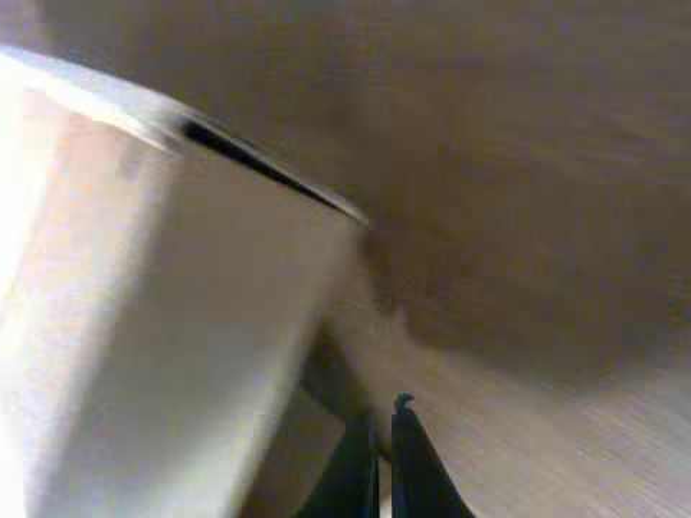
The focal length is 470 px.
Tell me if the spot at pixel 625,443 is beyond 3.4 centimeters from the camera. yes
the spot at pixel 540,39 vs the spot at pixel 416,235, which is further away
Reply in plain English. Depth comparison of the spot at pixel 540,39 and the spot at pixel 416,235: the farther is the spot at pixel 416,235.
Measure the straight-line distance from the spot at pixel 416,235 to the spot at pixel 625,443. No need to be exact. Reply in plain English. The distance separating the spot at pixel 416,235 and the spot at pixel 625,443 is roughly 5 centimeters.
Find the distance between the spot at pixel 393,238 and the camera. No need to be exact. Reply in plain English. The scene depth at the spot at pixel 393,238 is 10 centimeters.
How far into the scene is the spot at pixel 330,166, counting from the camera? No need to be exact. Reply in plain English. The spot at pixel 330,166 sits 11 centimeters from the camera.
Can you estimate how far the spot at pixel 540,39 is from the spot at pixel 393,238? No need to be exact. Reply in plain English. Taking depth into account, the spot at pixel 393,238 and the spot at pixel 540,39 are 5 centimeters apart.
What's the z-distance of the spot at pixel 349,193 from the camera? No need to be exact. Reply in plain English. The estimated depth of the spot at pixel 349,193 from the camera is 11 centimeters.
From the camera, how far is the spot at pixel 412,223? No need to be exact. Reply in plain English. In camera coordinates, the spot at pixel 412,223 has a depth of 10 centimeters.
